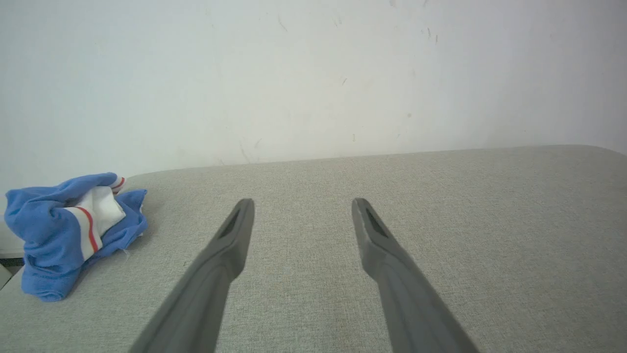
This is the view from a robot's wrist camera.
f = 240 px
(1) Tell me the distance from the camera to the spot at pixel column 346, row 74. Tell me briefly.
Solution: Depth: 19.8 inches.
(2) What depth does the camera see the spot at pixel column 523, row 115 at? Tell me briefly.
Solution: Close to 22.7 inches.
(3) If I'm looking through this camera, how far away is the spot at pixel column 410, row 173? Tell me briefly.
Solution: I'd say 15.6 inches.
(4) depth check: the spot at pixel column 513, row 259 vs the spot at pixel column 273, row 22, which is farther
Tell me briefly.
Solution: The spot at pixel column 273, row 22, I'd say.
